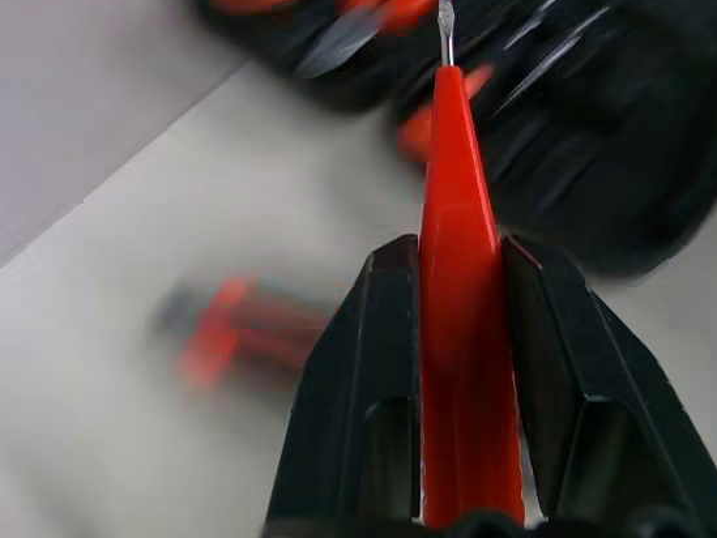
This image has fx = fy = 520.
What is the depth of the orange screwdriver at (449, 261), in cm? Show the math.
True span ≈ 1.4 cm
Opposite edges: (420, 263), (502, 260)
Span in pixels = sqrt((502 - 420)^2 + (263 - 260)^2) = 82 px
Distance from the camera = focal length * true span / span in pixels = 520 * 1.4 / 82 = 8.9 cm
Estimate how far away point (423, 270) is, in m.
0.09
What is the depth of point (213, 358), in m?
0.18
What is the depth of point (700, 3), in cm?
26.6
